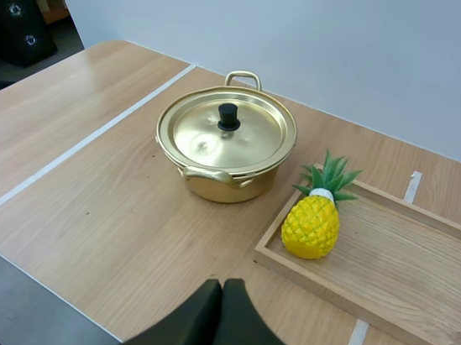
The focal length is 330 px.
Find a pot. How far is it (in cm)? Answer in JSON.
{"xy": [227, 145], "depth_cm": 37.8}
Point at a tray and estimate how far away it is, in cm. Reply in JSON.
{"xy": [418, 269], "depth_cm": 36.4}
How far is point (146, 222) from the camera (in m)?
0.397
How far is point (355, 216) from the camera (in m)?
0.406
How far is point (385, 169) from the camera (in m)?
0.474
